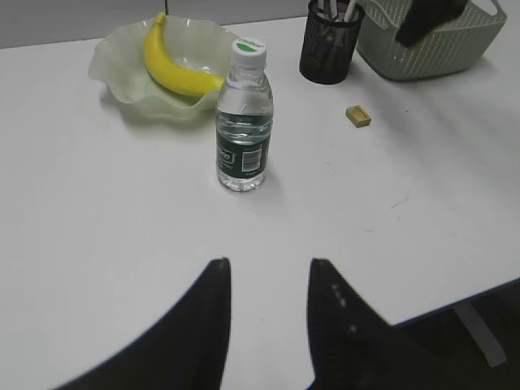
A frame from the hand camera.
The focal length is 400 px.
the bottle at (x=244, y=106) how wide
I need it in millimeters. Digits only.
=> 55
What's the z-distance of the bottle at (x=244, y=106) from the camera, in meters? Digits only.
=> 0.375
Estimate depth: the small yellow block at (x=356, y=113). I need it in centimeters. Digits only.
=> 55.6
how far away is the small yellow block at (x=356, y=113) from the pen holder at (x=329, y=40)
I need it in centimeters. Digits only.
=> 11.0
